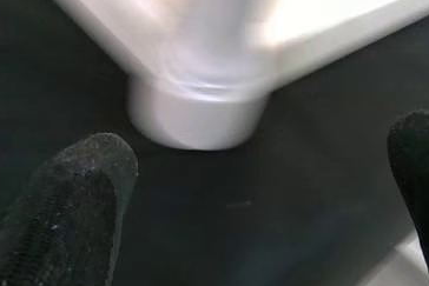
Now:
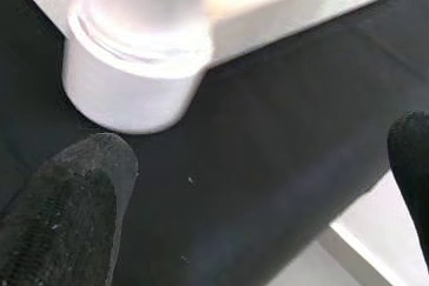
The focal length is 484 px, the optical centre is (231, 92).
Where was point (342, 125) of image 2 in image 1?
hidden
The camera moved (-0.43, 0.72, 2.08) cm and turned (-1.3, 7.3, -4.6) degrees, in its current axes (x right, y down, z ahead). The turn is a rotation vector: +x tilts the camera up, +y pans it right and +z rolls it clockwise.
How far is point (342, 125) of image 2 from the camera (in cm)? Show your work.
Match in image 1: hidden, so can't triangulate
Estimated depth ≈ 27.0 cm
